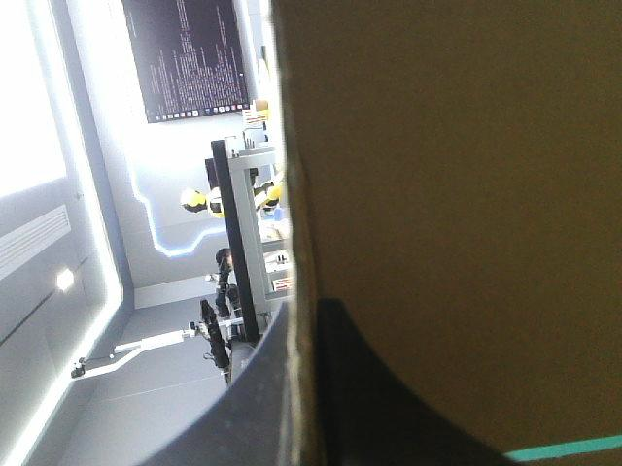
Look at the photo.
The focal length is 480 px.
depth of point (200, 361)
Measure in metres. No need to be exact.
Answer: 3.8 meters
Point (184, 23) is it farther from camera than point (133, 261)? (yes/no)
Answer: no
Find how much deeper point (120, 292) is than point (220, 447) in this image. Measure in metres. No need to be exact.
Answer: 4.1 meters
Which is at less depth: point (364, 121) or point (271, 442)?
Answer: point (271, 442)
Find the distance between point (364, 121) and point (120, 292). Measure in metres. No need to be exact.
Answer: 4.4 meters
